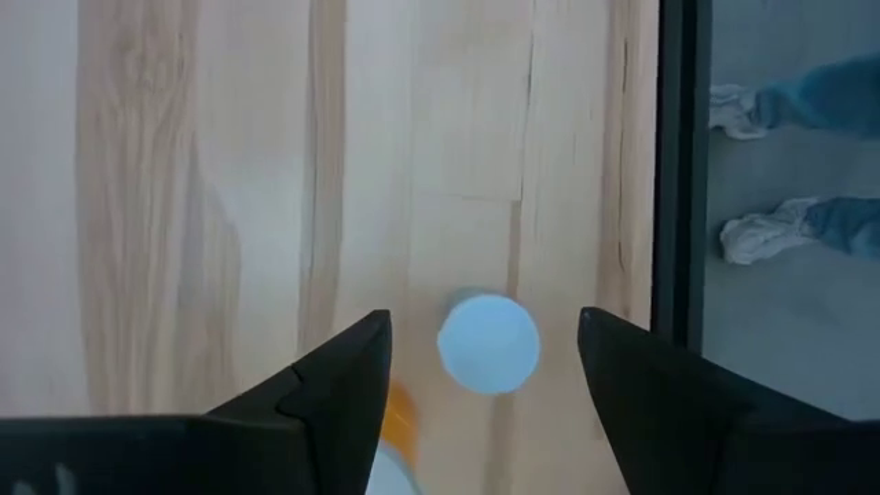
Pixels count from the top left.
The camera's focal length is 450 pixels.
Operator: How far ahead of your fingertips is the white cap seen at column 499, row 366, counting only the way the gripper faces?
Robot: The white cap seen at column 499, row 366 is 0.008m ahead.
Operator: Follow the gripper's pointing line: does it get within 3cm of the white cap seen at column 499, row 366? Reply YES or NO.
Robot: YES
